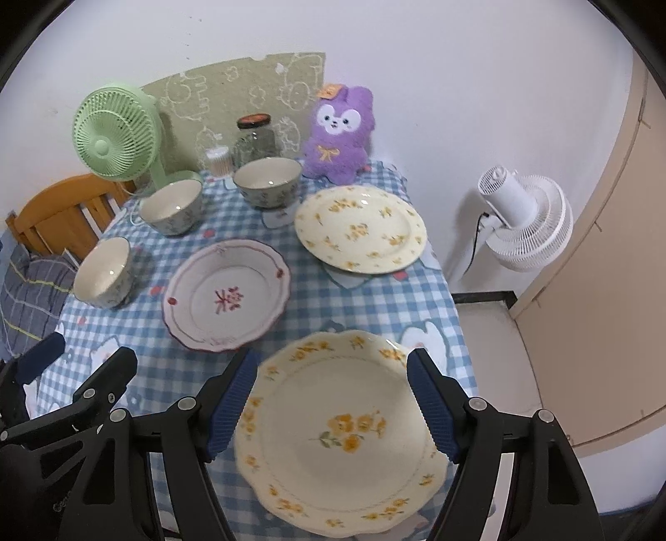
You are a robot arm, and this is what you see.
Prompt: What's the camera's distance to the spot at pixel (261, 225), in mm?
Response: 423 millimeters

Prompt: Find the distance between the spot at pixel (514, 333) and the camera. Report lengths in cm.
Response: 108.5 centimeters

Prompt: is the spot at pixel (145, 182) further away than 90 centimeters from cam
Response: no

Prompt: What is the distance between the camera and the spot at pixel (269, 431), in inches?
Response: 8.7 inches

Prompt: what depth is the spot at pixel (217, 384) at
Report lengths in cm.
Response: 8.3 centimeters

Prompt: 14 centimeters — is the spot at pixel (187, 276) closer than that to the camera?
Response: no

